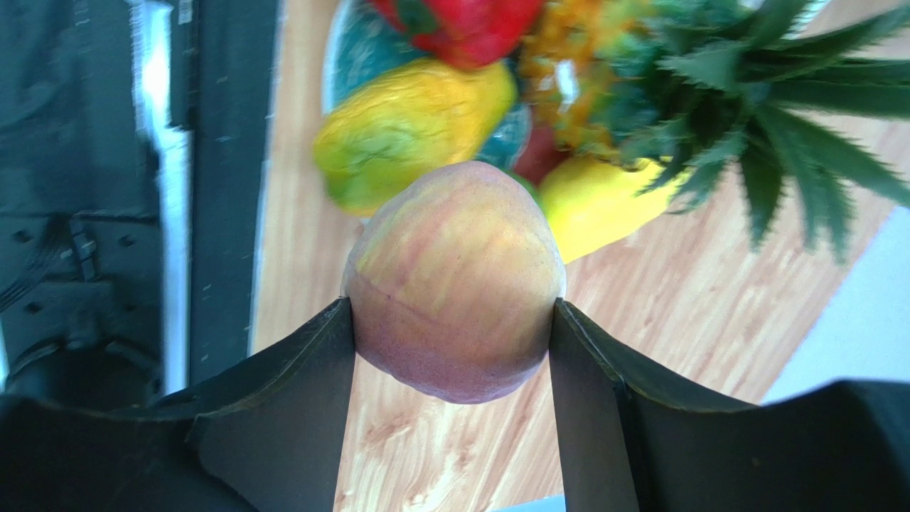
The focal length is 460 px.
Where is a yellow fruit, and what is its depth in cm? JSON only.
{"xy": [412, 125], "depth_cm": 18.7}
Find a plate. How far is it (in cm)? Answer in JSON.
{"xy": [367, 48], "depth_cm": 21.7}
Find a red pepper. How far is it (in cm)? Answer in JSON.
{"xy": [469, 30], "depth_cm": 16.8}
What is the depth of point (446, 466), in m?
0.45
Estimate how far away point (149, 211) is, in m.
0.23
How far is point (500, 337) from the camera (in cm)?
13.0
